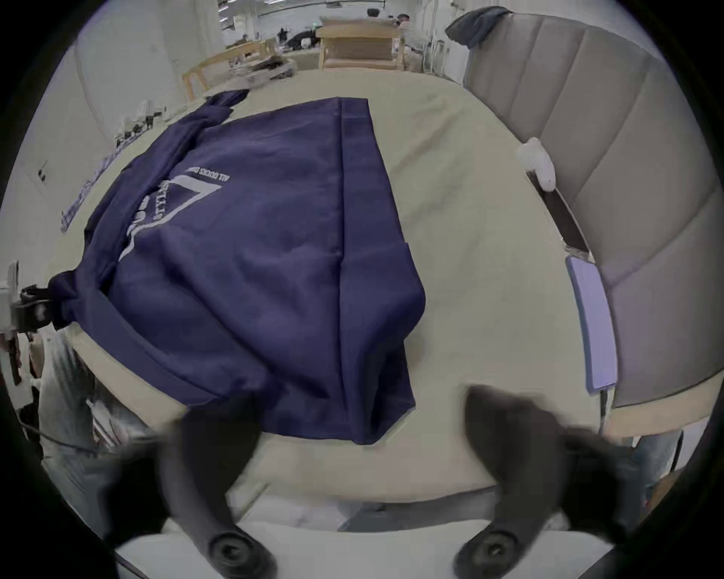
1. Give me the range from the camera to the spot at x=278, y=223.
around 7.0 inches
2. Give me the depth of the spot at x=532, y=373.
around 5.2 inches
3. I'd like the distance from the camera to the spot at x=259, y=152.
around 8.8 inches
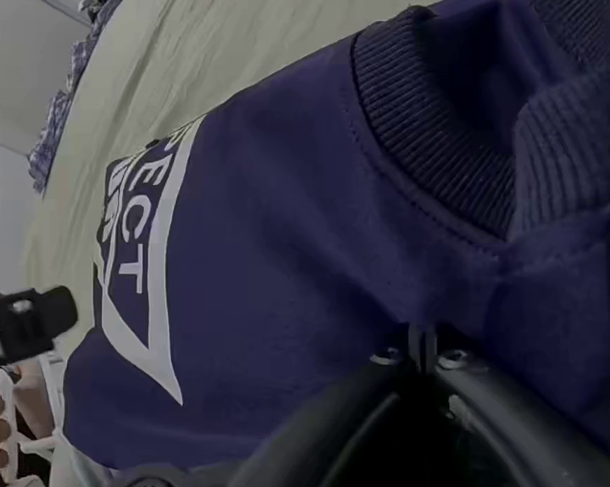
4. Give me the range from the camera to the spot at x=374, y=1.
around 6.4 inches
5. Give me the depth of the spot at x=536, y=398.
around 2.6 inches
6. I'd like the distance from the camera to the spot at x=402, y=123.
around 3.3 inches
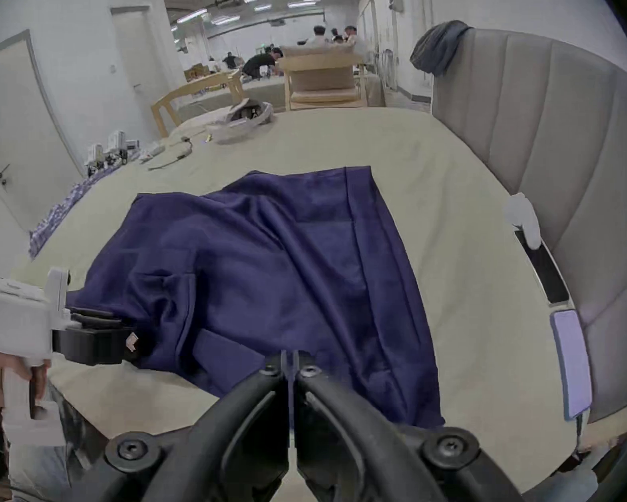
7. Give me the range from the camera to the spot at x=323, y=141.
around 22.9 inches
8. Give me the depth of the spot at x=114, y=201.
around 20.8 inches
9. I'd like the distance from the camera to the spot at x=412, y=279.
around 10.5 inches
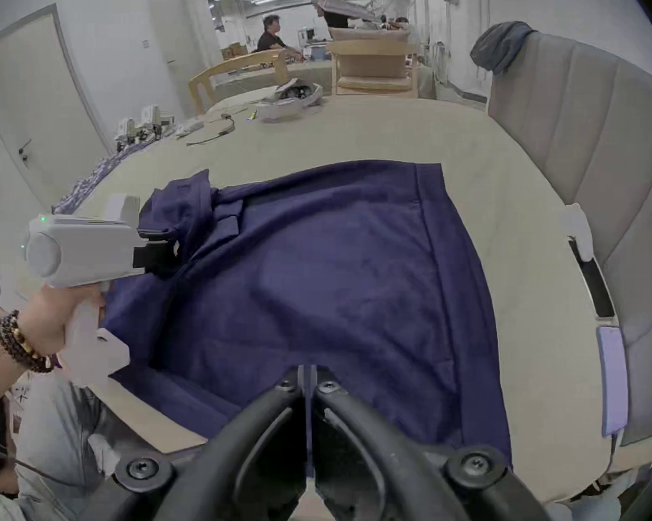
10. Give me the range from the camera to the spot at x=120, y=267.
around 7.3 inches
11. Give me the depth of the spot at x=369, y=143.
around 19.3 inches
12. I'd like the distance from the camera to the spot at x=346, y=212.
around 13.1 inches
